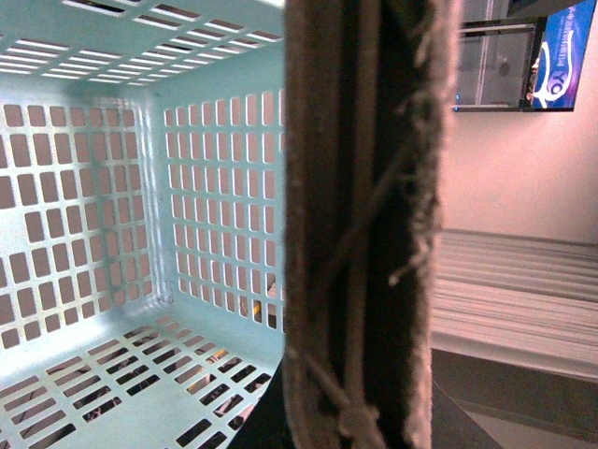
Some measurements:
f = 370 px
Euclidean distance the spot at pixel <213, 379> to the basket seen at <141, 243> (centimetres) = 14
